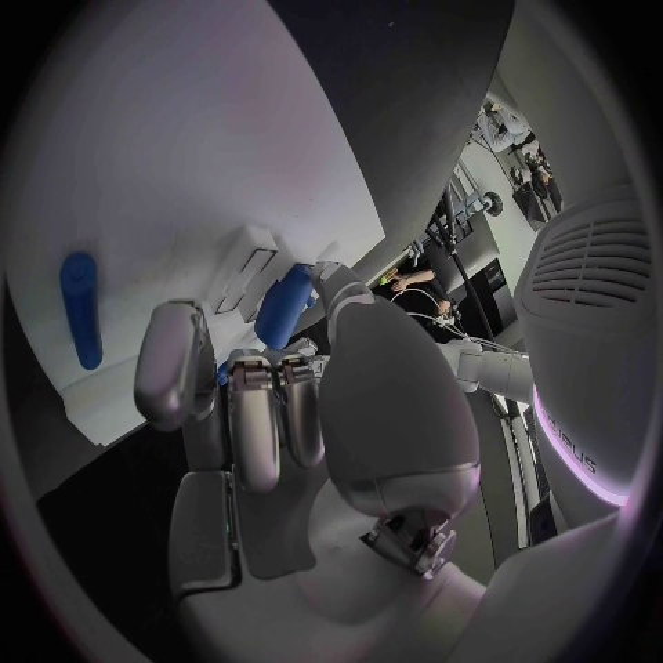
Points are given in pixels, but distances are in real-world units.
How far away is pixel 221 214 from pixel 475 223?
1.699m

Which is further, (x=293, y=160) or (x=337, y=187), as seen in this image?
(x=337, y=187)

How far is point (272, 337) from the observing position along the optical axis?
0.146 meters

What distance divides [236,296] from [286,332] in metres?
0.047

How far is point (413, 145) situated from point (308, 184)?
0.107 metres

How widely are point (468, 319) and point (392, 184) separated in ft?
9.219

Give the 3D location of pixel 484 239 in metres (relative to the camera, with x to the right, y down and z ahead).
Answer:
(1.222, -0.570, 1.070)

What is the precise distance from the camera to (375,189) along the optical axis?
0.153 m

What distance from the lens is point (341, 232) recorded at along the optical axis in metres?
0.181

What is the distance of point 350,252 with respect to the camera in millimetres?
250

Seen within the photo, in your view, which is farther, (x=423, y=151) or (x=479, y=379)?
(x=479, y=379)

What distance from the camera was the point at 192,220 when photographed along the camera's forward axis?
2.46 inches

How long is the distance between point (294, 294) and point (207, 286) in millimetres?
62

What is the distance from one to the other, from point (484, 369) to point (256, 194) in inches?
22.96

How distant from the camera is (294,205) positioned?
10.3cm

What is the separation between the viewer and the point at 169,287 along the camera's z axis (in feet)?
0.262

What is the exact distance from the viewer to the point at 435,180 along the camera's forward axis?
0.216 m

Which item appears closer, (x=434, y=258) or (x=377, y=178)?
(x=377, y=178)

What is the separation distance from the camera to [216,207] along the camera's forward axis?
67 mm

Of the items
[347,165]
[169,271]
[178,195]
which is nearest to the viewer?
[178,195]

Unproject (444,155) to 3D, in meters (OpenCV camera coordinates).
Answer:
(0.140, -0.169, 0.158)

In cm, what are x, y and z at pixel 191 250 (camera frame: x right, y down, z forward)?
(-6.7, -3.2, 7.4)

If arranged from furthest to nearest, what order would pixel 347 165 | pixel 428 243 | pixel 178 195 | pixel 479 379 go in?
pixel 428 243
pixel 479 379
pixel 347 165
pixel 178 195
